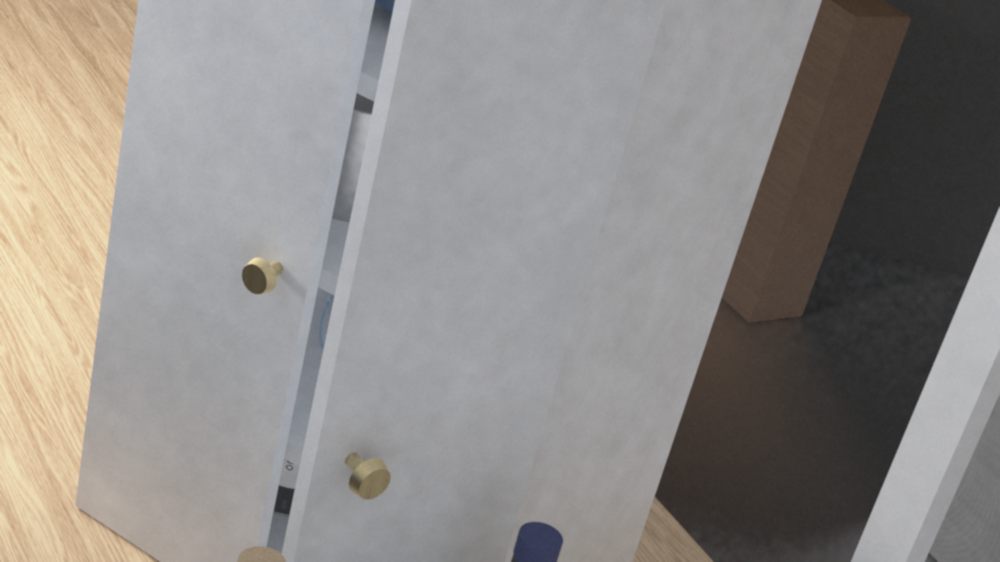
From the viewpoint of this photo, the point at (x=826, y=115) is 3.3 m away.
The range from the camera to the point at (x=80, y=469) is 1.5 m.
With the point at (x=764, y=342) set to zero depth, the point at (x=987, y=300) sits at -1.2 m.
